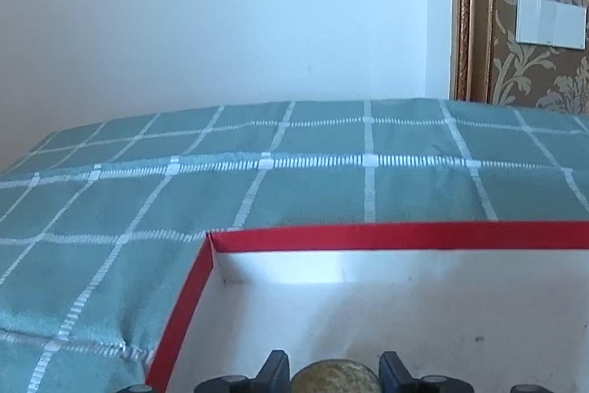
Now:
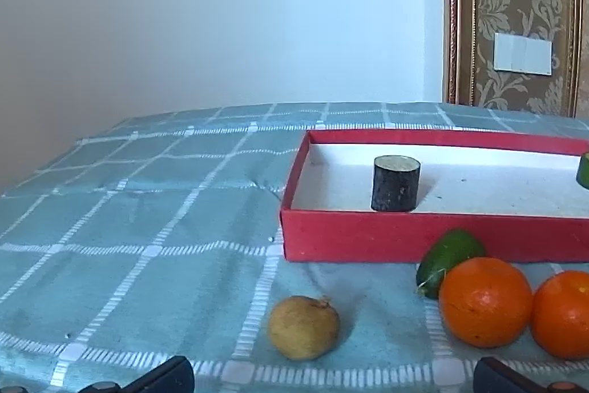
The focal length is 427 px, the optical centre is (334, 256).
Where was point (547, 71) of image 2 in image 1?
[580, 44]
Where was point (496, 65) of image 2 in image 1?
[518, 36]
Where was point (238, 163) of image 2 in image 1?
[122, 271]
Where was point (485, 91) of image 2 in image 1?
[505, 68]
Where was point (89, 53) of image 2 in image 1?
[15, 50]
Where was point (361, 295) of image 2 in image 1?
out of view
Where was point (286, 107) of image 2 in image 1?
[234, 114]
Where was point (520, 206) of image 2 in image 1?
out of view
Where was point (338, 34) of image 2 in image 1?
out of view
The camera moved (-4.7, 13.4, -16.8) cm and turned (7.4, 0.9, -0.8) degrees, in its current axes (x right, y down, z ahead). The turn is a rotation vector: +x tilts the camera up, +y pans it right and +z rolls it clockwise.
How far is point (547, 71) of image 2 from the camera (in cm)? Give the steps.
Match in image 1: (580, 44)
Lens distortion: too large to triangulate
Depth ~ 88.5 cm
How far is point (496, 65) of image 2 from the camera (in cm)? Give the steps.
Match in image 1: (518, 36)
Lens distortion: too large to triangulate
Depth ~ 85.5 cm
